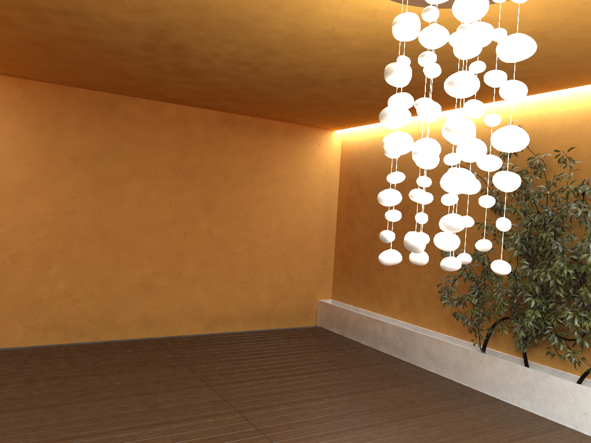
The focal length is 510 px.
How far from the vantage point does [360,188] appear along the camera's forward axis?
7452mm

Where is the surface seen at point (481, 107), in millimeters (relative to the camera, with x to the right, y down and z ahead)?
(939, -575, 2582)

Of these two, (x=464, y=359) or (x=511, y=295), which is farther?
(x=464, y=359)

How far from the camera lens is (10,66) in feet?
16.9

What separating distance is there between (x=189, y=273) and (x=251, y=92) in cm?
256

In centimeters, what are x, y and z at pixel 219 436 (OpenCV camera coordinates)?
(-57, 160, 381)

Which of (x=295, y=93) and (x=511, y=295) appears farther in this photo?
(x=295, y=93)

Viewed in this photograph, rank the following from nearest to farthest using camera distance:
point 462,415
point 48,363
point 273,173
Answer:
1. point 462,415
2. point 48,363
3. point 273,173

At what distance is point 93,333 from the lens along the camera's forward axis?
6173 millimetres

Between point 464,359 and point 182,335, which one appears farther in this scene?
point 182,335

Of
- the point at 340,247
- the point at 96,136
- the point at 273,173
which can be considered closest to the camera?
the point at 96,136

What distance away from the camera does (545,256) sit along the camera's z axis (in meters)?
4.66

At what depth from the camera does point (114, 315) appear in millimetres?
6289

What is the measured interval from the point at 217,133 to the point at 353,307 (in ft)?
10.3

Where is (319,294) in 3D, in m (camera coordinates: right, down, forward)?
(0.37, 1.12, 7.83)

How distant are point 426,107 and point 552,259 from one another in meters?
2.98

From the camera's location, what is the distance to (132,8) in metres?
3.41

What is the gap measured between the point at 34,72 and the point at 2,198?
1.42 m

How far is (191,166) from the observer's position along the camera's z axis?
670cm

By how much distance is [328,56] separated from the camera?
164 inches

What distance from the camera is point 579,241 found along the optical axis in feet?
13.8

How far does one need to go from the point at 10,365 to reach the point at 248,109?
13.0 ft

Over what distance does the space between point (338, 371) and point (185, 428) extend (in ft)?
7.00
